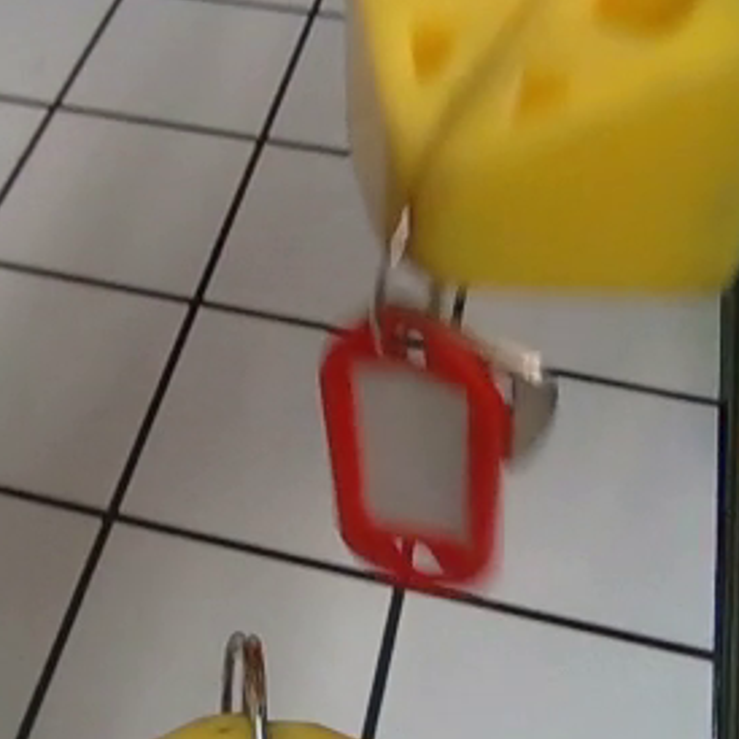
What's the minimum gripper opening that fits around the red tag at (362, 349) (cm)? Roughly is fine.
2
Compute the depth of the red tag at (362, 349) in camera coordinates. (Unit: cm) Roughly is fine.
11
